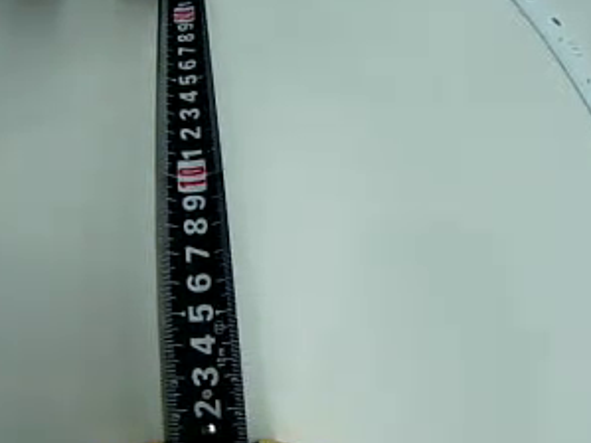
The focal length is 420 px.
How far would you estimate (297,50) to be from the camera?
199mm

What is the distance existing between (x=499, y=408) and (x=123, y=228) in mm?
163

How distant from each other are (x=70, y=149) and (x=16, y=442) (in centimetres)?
12.0

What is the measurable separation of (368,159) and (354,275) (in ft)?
0.173

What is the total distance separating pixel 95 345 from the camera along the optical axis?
0.126 m

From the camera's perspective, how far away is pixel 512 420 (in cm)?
14.0

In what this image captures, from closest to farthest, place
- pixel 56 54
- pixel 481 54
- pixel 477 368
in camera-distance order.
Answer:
pixel 477 368 < pixel 56 54 < pixel 481 54

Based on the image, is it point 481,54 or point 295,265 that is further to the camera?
point 481,54

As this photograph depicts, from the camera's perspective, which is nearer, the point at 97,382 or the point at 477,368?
the point at 97,382

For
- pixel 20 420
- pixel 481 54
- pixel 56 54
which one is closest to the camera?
pixel 20 420

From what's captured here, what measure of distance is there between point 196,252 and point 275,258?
3.4 cm

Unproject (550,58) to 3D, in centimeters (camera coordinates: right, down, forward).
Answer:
(19.4, -12.0, 25.2)

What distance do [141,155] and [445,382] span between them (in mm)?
149

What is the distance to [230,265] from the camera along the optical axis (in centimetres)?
12.8

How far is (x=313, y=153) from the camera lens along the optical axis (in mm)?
173

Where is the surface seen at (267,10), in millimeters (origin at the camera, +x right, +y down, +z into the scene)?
(-11, -116, 211)

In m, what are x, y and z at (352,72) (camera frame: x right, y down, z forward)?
(0.031, -0.074, 0.199)

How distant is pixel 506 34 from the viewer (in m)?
0.249

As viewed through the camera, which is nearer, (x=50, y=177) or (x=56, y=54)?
(x=50, y=177)

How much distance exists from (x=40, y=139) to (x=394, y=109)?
16.3 cm

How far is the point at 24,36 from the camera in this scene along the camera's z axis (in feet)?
0.598

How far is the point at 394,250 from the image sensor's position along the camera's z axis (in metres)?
0.161

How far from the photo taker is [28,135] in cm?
15.6
